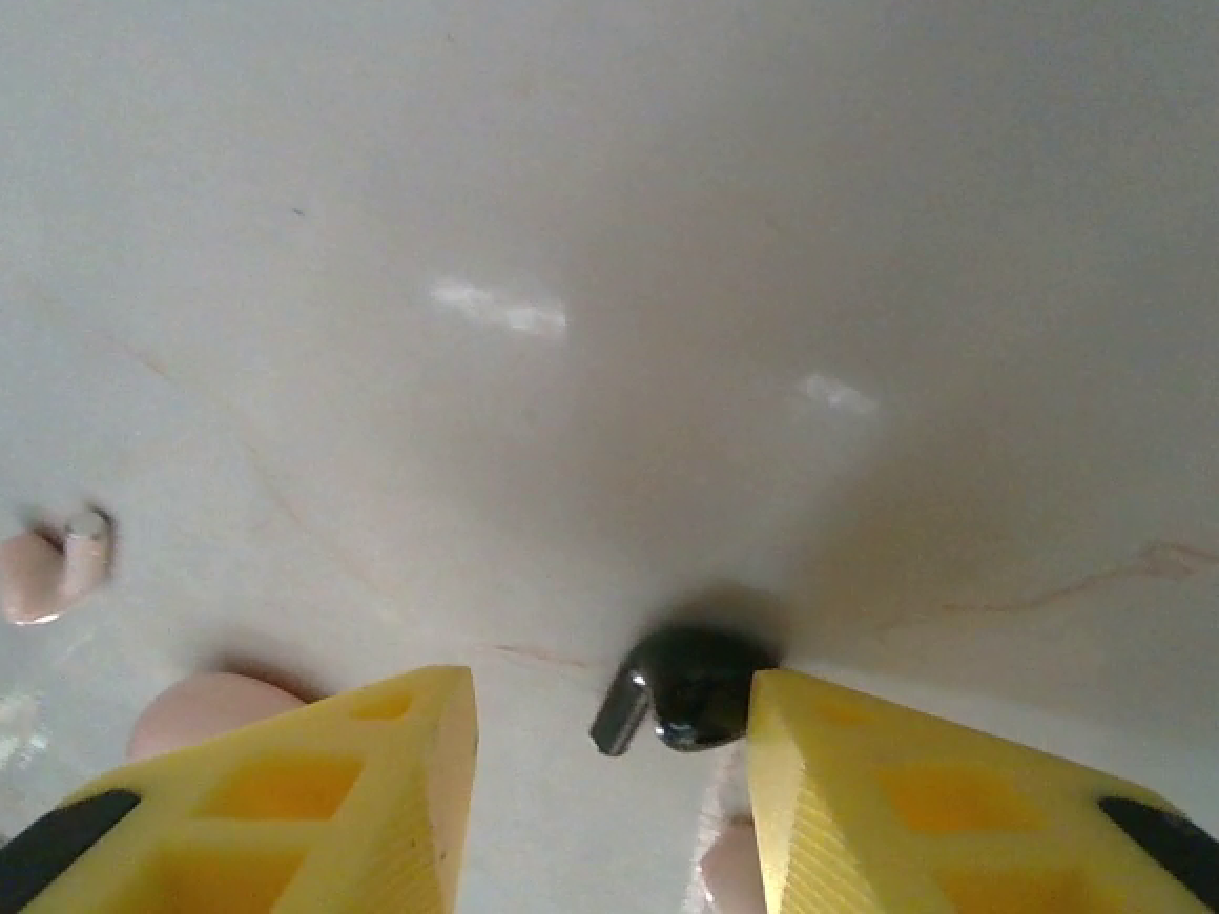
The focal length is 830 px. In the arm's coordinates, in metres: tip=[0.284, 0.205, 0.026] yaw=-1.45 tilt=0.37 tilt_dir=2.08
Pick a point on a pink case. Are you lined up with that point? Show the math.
Pink case: pixel (217, 709)
Where the gripper would land: (641, 636)
Gap right in the picture ≈ -0.075 m
Gap up in the picture ≈ -0.041 m
Picture right, in the arm's axes = (cos(yaw), sin(yaw)) = (cos(-1.45), sin(-1.45)) = (0.121, -0.993)
Picture up, in the arm's axes = (-sin(yaw), cos(yaw)) = (0.993, 0.121)
Move = gap right × picture right + gap up × picture up = -0.075 × (0.121, -0.993) + (-0.041) × (0.993, 0.121) = (-0.050, 0.070) m
Goal = tip + move = (0.284, 0.205) + (-0.050, 0.070) = (0.234, 0.275) m
Distance to move = √((-0.050)² + 0.070²) = 0.086 m
Lined up (within 0.02 m)? 0.086 ≥ 0.02, so no
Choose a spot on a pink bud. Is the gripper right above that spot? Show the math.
Pink bud: pixel (49, 564)
Where the gripper would land: (641, 636)
Gap right in the picture ≈ -0.112 m
Gap up in the picture ≈ -0.025 m (as if seen from straight overhead; perspective puts the point's pixel above the landing spot)
Picture right, in the arm's axes = (cos(yaw), sin(yaw)) = (cos(-1.45), sin(-1.45)) = (0.121, -0.993)
Picture up, in the arm's axes = (-sin(yaw), cos(yaw)) = (0.993, 0.121)
Move = gap right × picture right + gap up × picture up = -0.112 × (0.121, -0.993) + (-0.025) × (0.993, 0.121) = (-0.038, 0.108) m
Goal = tip + move = (0.284, 0.205) + (-0.038, 0.108) = (0.246, 0.313) m
Distance to move = √((-0.038)² + 0.108²) = 0.114 m
Lined up (within 0.02 m)? 0.114 ≥ 0.02, so no
